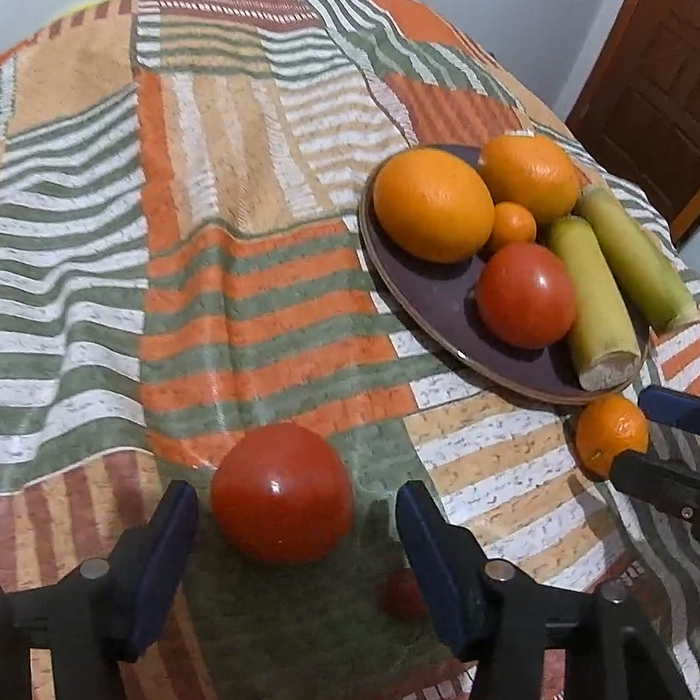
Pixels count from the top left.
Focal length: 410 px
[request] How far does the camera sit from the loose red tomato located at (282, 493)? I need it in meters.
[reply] 0.117
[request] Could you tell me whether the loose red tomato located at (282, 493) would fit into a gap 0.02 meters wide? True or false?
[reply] False.
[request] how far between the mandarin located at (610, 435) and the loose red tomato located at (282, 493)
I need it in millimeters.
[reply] 139
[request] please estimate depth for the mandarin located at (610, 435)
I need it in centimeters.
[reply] 13.7
